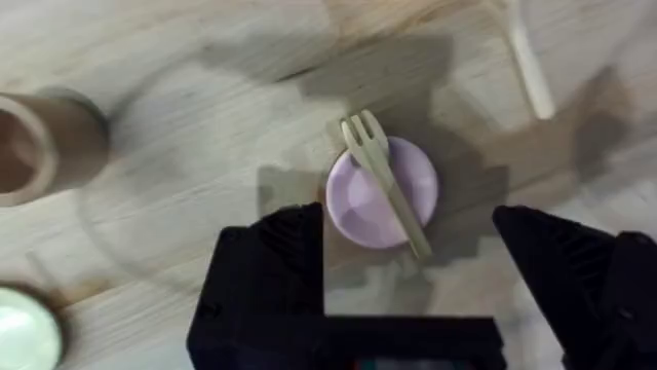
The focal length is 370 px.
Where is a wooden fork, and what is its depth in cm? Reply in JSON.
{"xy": [385, 185], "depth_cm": 25.2}
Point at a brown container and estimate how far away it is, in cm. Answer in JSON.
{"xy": [42, 144], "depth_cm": 18.8}
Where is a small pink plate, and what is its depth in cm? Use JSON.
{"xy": [358, 206], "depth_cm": 26.7}
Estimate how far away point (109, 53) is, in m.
0.235
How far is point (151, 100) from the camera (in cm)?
24.3
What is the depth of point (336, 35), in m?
0.245
